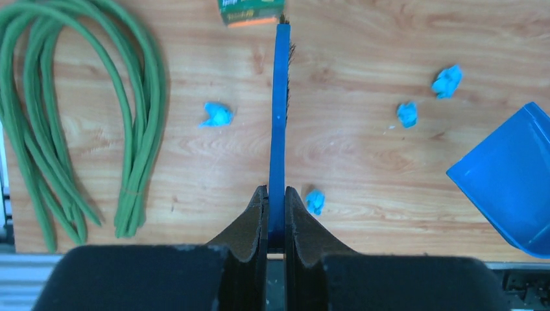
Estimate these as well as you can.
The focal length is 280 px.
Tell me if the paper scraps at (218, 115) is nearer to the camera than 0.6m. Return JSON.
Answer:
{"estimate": true}
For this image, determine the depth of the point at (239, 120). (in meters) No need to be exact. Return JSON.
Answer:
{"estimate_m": 0.38}
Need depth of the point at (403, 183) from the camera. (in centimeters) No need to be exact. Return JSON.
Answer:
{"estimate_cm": 42}
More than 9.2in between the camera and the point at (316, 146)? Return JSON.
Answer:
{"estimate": true}
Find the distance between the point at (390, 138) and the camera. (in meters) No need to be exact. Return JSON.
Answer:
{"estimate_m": 0.41}
